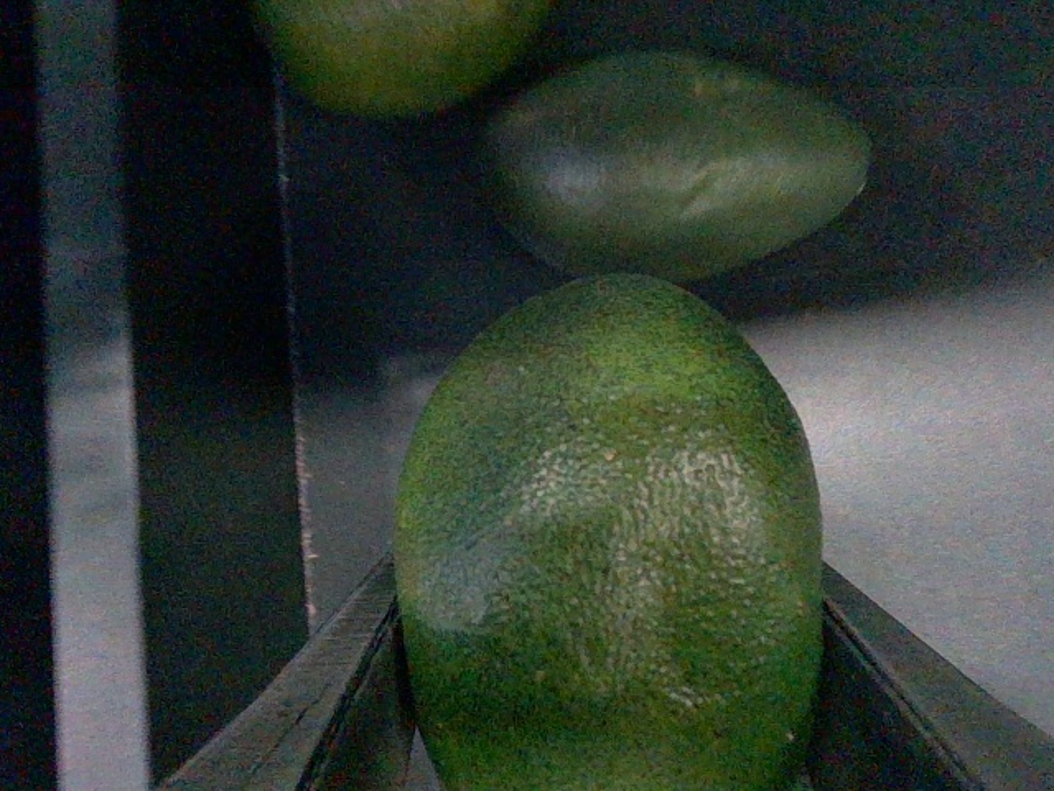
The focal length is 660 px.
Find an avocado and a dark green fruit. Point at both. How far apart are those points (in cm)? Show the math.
Avocado: pixel (610, 561), depth ≈ 6.7 cm
Dark green fruit: pixel (379, 58), depth ≈ 16.4 cm
Difference in the image plane ≈ 11.3 cm
Depth difference = 16.4 - 6.7 = 9.7 cm
Distance = √(difference in the image plane² + depth difference²) = √(11.3² + 9.7²) = 14.9 cm
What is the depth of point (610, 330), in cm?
7.6
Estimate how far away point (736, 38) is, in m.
0.191
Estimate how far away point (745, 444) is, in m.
0.071
